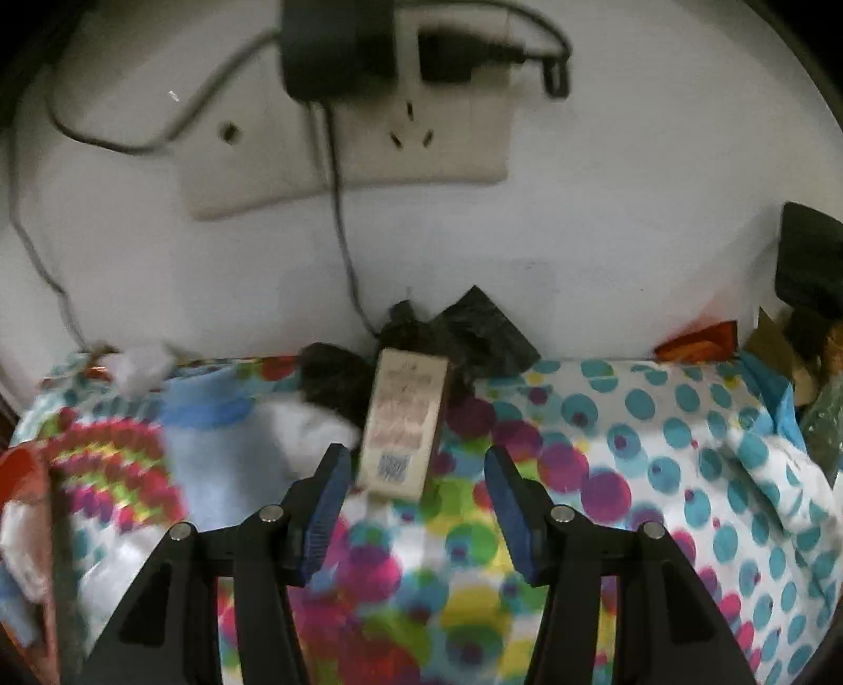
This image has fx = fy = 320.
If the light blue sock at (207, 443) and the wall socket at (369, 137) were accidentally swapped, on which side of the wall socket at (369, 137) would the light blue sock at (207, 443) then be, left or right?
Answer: right
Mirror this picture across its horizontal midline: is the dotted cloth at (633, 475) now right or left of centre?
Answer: right
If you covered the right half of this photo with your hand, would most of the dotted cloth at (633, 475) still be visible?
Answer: no
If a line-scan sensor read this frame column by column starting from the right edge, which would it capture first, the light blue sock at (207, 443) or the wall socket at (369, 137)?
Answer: the wall socket
